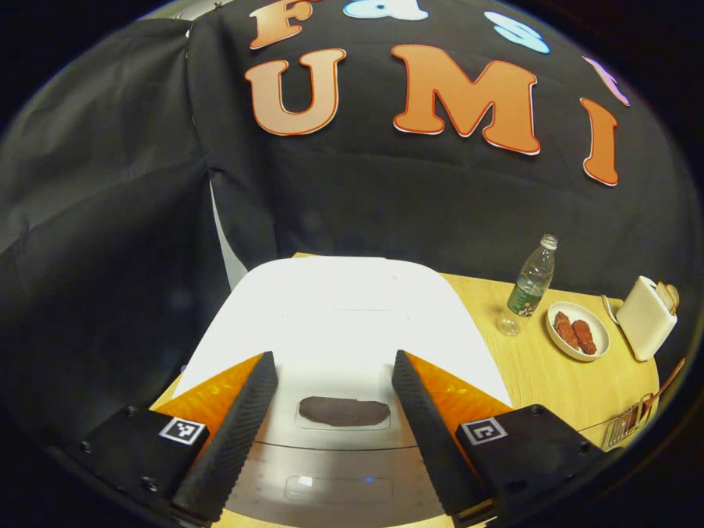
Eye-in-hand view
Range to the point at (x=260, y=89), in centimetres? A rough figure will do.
52 cm.
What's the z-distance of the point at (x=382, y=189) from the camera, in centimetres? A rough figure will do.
60 cm.
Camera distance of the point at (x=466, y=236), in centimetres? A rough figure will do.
60 cm.
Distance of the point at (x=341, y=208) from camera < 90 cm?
Yes.
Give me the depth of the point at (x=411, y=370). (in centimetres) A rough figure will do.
13 cm.
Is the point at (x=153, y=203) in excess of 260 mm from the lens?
Yes.
